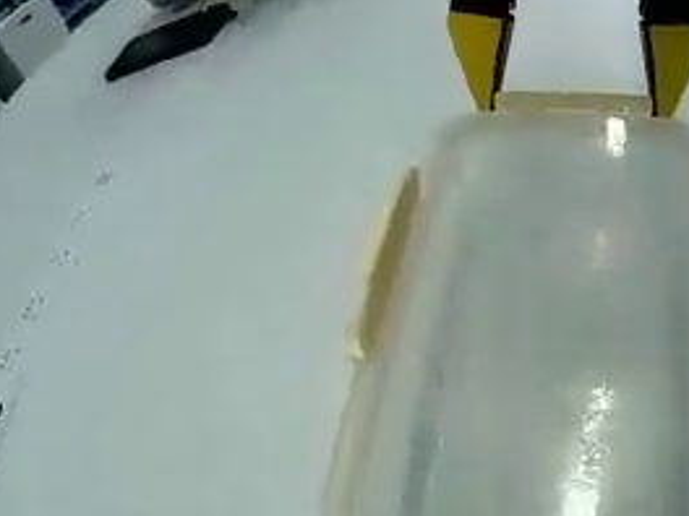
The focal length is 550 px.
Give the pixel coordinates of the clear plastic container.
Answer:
[551, 376]

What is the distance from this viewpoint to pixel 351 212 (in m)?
0.308

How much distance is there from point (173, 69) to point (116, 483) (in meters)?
0.446

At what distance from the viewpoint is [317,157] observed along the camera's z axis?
35.2cm

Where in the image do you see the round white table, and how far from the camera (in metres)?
(87,402), 0.298 metres

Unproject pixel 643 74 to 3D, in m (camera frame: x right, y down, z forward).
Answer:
(0.185, -0.132, 0.315)

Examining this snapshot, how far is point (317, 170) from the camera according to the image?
1.130 ft

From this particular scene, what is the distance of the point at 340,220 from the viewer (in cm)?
30.7

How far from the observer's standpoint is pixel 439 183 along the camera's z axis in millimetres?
188

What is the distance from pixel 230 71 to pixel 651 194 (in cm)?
42.5

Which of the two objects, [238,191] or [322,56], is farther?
[322,56]

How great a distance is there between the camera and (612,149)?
174 millimetres

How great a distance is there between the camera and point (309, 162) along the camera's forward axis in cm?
35.2

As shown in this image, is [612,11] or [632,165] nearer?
[632,165]

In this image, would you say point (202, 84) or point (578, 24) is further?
point (202, 84)

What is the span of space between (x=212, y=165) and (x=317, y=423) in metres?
0.230

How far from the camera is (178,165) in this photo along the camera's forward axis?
0.415 meters

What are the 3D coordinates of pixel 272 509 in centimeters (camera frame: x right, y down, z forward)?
(-3.5, 10.2, 21.5)

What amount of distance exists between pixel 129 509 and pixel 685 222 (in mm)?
272
